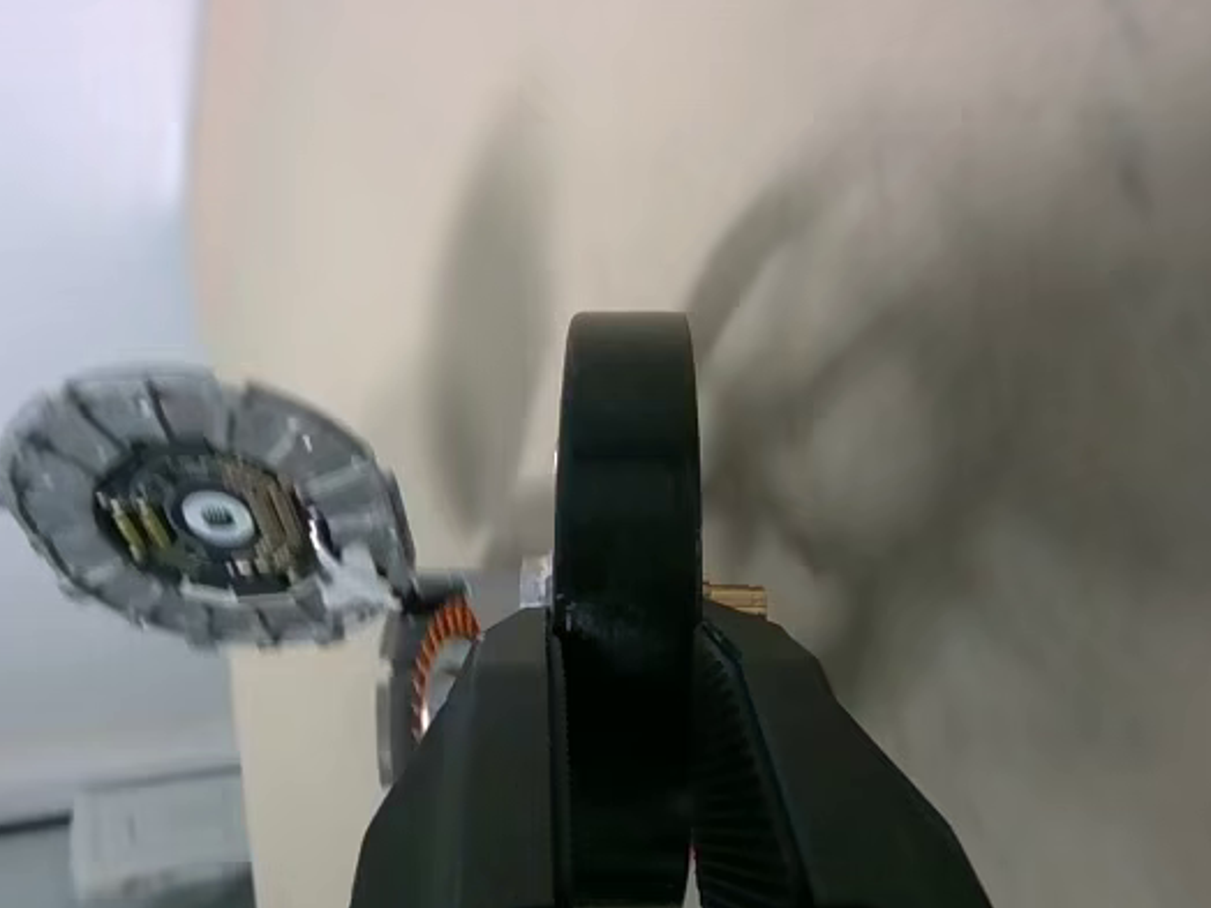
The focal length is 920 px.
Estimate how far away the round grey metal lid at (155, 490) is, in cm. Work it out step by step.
Physical span ≈ 9.3 cm
Edge pixels: (2, 437), (413, 579)
Span in the image = sqrt((413 - 2)^2 + (579 - 437)^2) = 435 px
Depth = focal length * physical span / span in the image = 920 * 9.3 / 435 = 19.7 cm
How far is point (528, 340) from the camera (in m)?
0.218
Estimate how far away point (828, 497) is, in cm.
13.2
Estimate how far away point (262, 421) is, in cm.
18.5
